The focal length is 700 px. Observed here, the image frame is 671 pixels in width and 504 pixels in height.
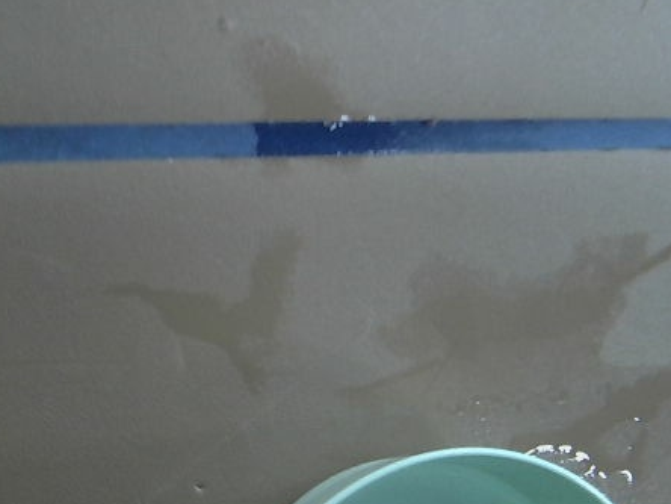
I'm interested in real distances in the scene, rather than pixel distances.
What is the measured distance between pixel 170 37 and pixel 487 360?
131mm

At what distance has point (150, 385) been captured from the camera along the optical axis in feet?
0.61

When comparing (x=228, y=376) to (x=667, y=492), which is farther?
(x=667, y=492)

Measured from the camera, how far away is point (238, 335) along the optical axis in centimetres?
19.3

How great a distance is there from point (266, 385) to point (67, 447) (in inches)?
2.18

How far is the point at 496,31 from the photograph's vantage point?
223 mm

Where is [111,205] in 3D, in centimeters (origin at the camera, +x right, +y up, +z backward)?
(-6.0, 1.3, -18.7)

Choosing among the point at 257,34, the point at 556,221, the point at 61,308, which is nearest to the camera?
the point at 61,308

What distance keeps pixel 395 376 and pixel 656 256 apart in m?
0.10

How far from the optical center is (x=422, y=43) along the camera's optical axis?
21.5cm

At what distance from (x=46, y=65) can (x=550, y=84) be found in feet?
0.49

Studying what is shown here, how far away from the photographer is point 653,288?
232 mm

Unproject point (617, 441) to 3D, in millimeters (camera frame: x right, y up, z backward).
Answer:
(89, -60, -224)

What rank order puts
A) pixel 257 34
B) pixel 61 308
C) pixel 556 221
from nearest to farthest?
pixel 61 308, pixel 257 34, pixel 556 221

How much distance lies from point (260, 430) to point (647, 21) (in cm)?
17.9

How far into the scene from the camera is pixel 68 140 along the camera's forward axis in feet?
0.61

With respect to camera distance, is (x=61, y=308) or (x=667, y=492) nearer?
(x=61, y=308)

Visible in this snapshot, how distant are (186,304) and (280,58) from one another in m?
0.07

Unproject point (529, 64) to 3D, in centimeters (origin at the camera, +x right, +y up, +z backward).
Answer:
(6.0, 5.8, -22.5)

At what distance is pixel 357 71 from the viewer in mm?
209

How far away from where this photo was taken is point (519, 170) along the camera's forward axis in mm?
222

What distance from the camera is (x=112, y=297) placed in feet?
0.61
